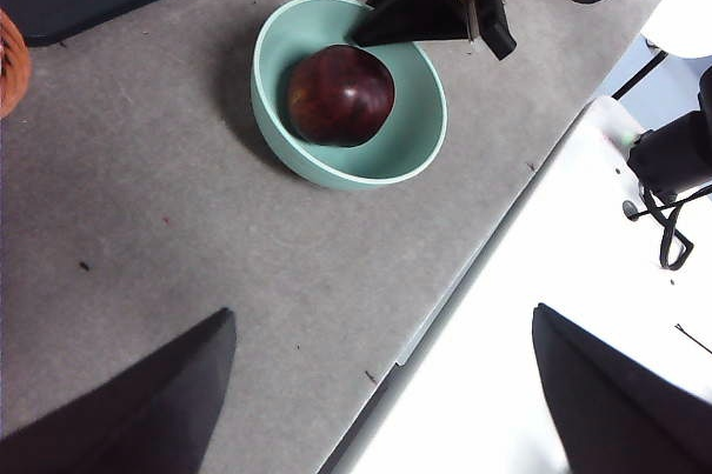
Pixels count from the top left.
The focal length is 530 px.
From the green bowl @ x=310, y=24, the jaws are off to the right as seen in the photo.
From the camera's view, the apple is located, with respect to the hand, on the left.
